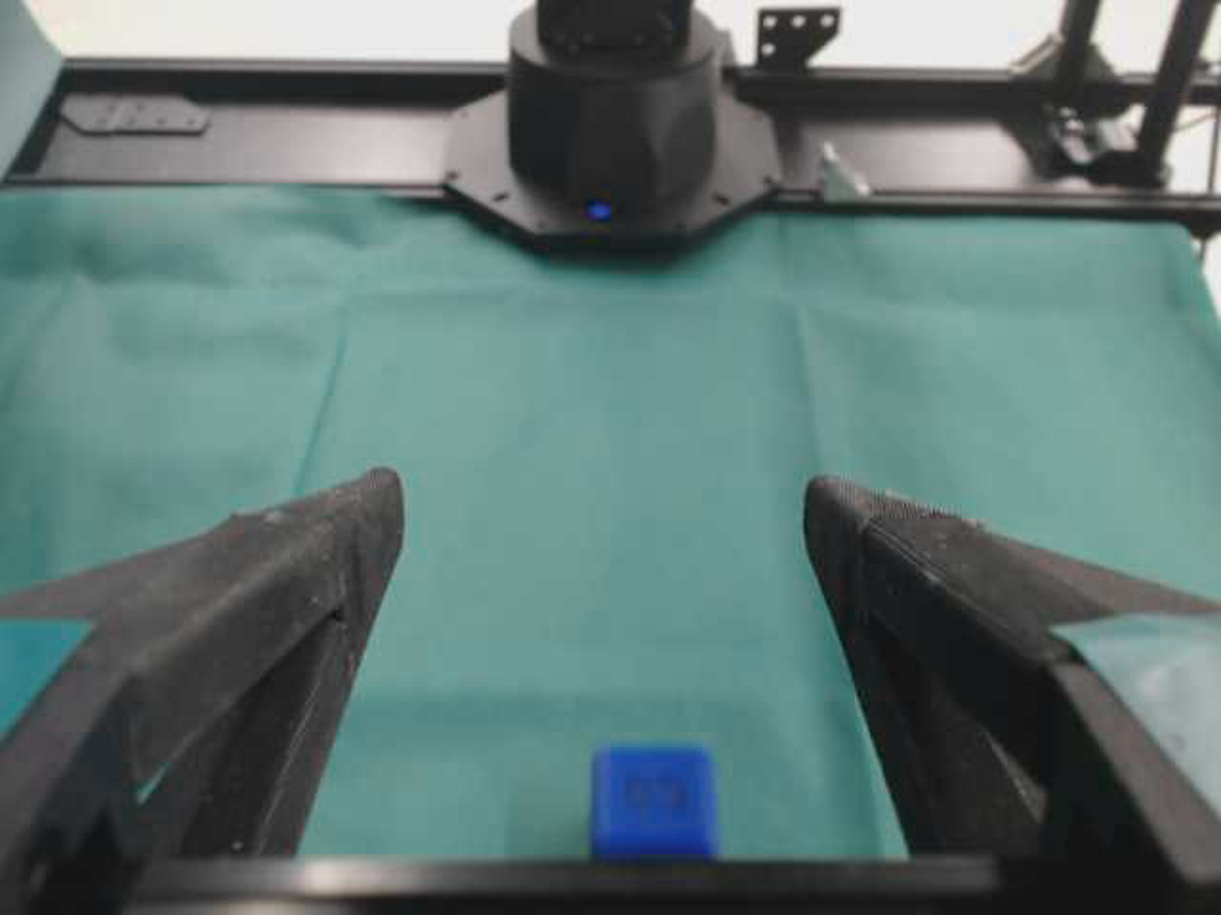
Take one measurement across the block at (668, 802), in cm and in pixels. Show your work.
Actual span ~ 4.0 cm
Endpoints: (592, 802), (716, 802)
Span in the image = 716 - 592 = 124 px
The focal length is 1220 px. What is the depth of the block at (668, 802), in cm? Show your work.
Distance from the camera = focal length * actual span / span in the image = 1220 * 4.0 / 124 = 39.4 cm
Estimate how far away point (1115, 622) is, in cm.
10.2
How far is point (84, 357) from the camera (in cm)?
61.9
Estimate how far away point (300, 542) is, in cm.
12.6
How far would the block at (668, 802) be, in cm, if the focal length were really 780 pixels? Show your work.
Distance from the camera = focal length * actual span / span in the image = 780 * 4.0 / 124 = 25.2 cm
